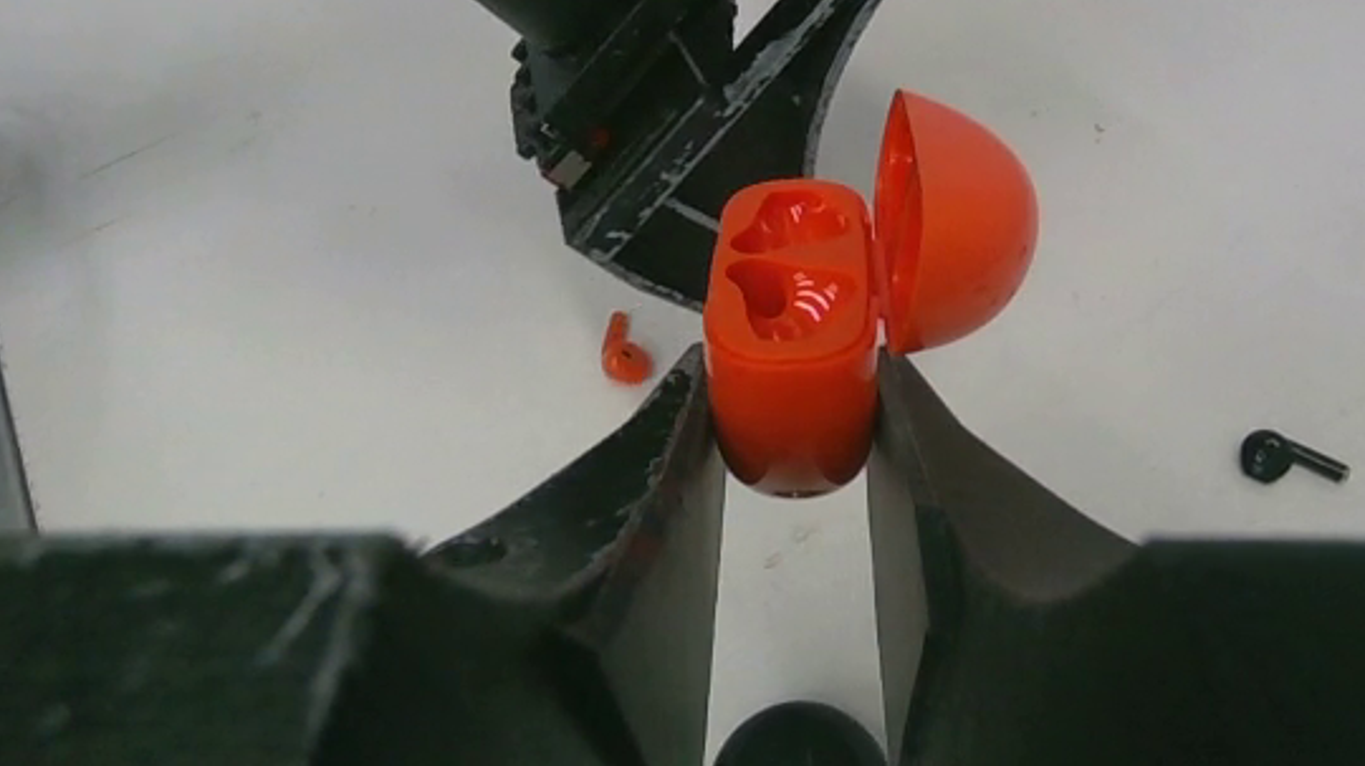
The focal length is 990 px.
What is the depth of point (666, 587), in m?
0.081
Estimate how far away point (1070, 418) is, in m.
0.330
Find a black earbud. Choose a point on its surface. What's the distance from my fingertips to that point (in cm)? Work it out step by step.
Where the fingertips would meet: at (798, 369), depth ≈ 14.9 cm
Black earbud: at (1287, 453), depth ≈ 30.9 cm
Forward = object depth - fingertip depth = 30.9 - 14.9 = 16.0 cm
Right of the fingertips ≈ 15.3 cm
Down from the fingertips ≈ 4.6 cm
Straight-line distance = √(forward² + right² + down²) = √(16.0² + 15.3² + 4.6²) = 22.6 cm
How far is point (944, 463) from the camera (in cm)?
9.7
